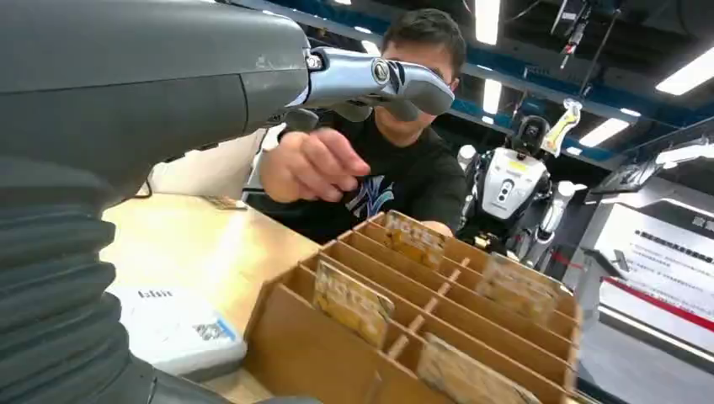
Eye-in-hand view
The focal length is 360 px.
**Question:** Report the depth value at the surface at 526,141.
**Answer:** 1.63 meters

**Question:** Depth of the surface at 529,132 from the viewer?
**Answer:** 1.65 meters

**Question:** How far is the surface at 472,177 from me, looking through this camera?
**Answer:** 1.81 meters

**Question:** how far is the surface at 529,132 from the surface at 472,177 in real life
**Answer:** 0.33 meters

